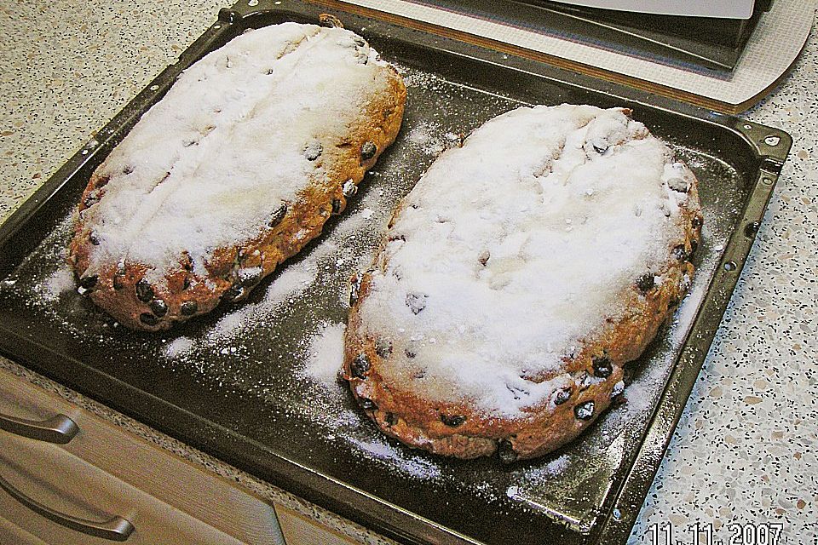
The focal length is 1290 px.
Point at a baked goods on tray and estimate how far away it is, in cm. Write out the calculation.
Pixel: (521, 283)
Edges: (388, 432), (651, 135)
Size in the image = √((651 - 388)² + (432 - 135)²) = 397 px
True size ≈ 27.0 cm
Depth = focal length × true size / size in the image = 1290 × 27.0 / 397 = 87.7 cm
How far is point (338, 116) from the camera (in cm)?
100.5
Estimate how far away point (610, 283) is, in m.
0.859
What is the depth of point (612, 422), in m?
0.862
